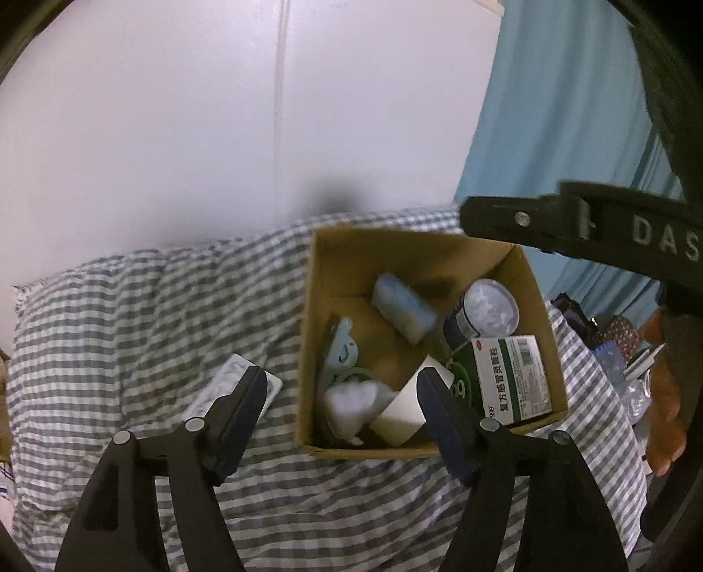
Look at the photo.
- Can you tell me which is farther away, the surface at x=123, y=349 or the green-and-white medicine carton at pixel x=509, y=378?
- The surface at x=123, y=349
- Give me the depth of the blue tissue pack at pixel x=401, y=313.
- 27.3 cm
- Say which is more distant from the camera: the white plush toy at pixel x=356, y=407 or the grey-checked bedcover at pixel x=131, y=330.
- The grey-checked bedcover
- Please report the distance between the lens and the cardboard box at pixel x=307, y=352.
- 19.4 cm
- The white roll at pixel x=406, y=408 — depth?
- 18.0 cm
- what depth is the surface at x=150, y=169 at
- 25.1 cm
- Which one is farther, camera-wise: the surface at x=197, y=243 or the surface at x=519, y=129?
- The surface at x=519, y=129
